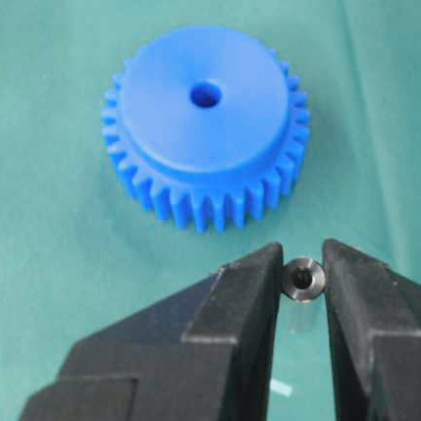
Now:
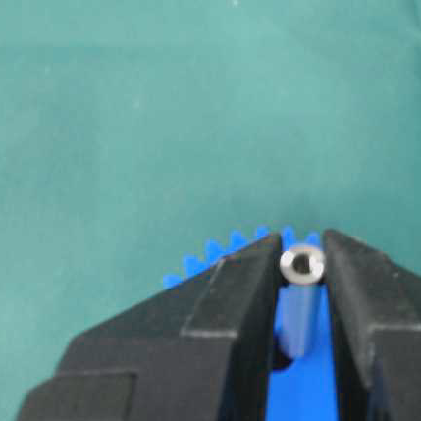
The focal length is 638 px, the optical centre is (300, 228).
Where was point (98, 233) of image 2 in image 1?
[58, 15]
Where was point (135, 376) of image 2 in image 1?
on the gripper
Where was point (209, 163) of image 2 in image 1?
out of view
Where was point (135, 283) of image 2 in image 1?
[88, 48]
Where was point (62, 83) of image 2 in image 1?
out of view
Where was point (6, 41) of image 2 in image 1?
out of view
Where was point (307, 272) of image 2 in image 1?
moved
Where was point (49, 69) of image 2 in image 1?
out of view
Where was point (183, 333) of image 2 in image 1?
on the gripper
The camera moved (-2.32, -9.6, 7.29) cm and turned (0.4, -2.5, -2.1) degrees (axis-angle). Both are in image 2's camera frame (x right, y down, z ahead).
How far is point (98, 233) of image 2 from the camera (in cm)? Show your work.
Same point in image 1: (58, 15)
Lens distortion: small
With the camera's turn undone = (58, 15) rotated by (-0.4, 2.5, 2.1) degrees = (98, 15)
Shift in y = 15 - 233 = -218 px
Pixels from centre = 15 - 228 = -213 px
Depth = (focal length × move down - pixels from centre × move ahead) / shift = (638 × (-9.6) - (-213) × 7.29) / (-218) = (-6124.8 - (-1552.77)) / (-218) = -4572.03 / (-218) = 21.0 cm
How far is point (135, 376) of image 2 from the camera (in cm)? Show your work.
Same point in image 1: it moves with the camera, so can't triangulate
Depth by eye ≈ 7.8 cm
